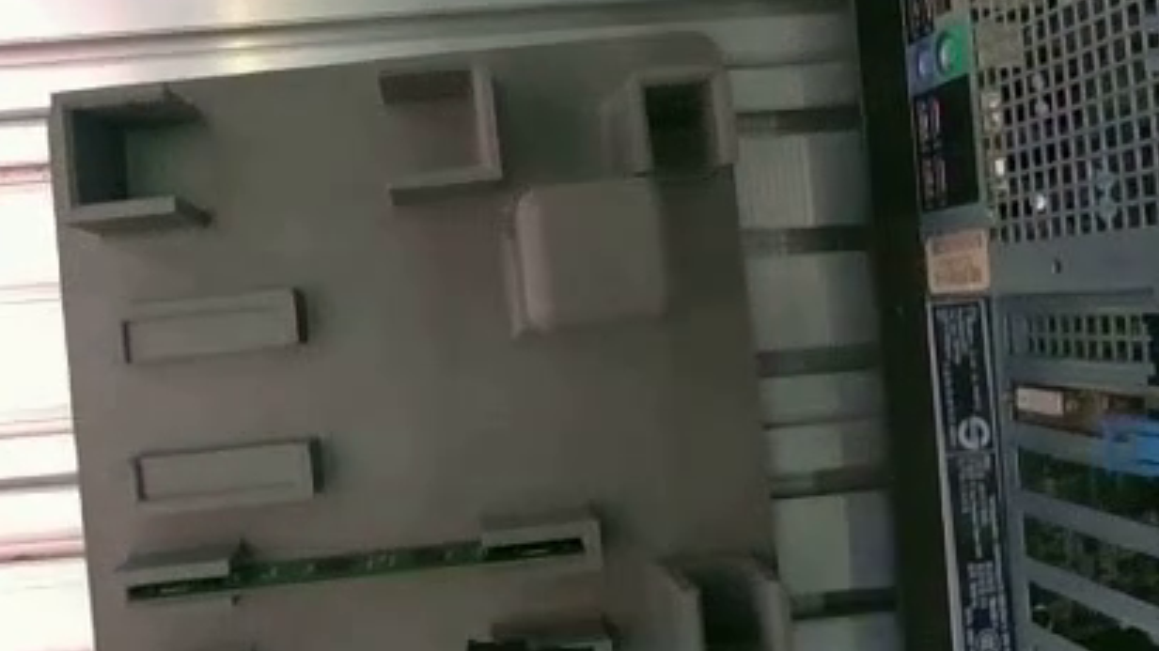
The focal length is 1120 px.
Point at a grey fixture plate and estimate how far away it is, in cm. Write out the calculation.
Location: (368, 322)
Edges: (77, 420), (750, 354)
Span in the image = √((750 - 77)² + (420 - 354)²) = 676 px
Real span ≈ 21.4 cm
Depth = focal length · real span / span in the image = 1120 · 21.4 / 676 = 35.5 cm
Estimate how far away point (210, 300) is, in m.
0.342
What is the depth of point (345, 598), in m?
0.350
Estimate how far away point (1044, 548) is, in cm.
32.3
